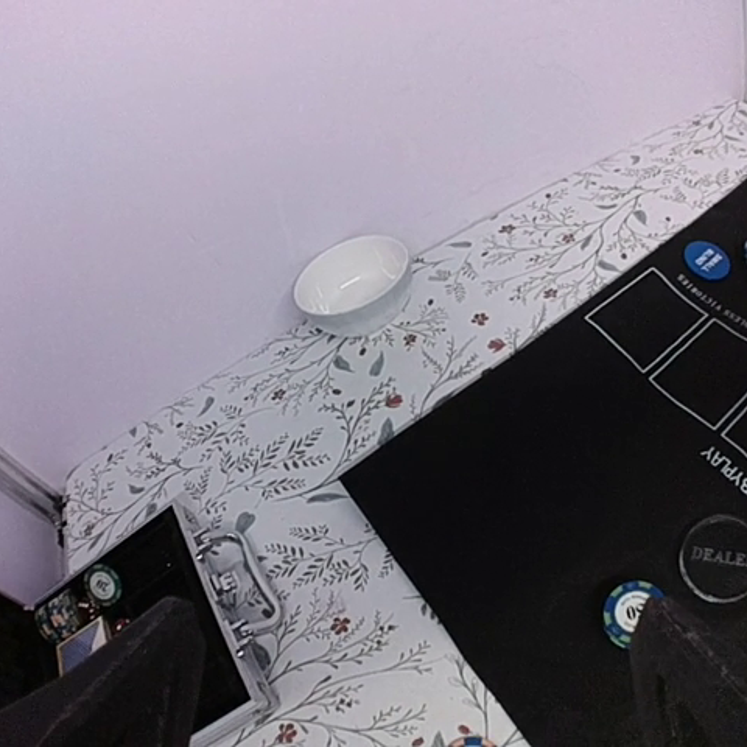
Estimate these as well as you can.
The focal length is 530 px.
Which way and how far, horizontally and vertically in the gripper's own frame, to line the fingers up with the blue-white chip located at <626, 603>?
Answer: Right: 128 millimetres, down: 167 millimetres.
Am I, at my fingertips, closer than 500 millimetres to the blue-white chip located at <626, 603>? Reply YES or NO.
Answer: YES.
